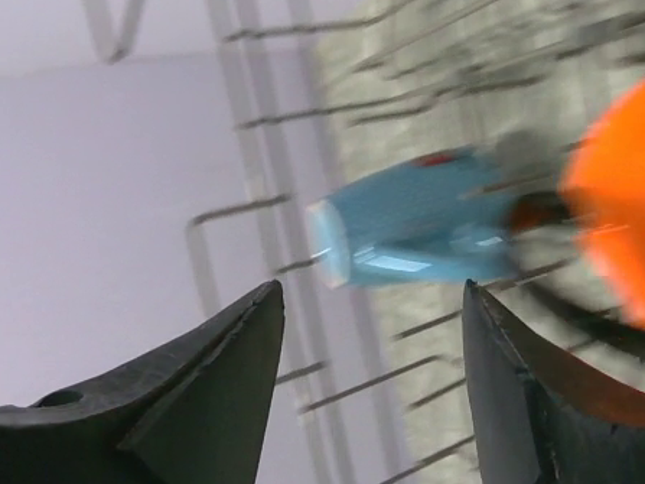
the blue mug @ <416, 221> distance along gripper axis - 12.7 centimetres
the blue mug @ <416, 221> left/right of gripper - right
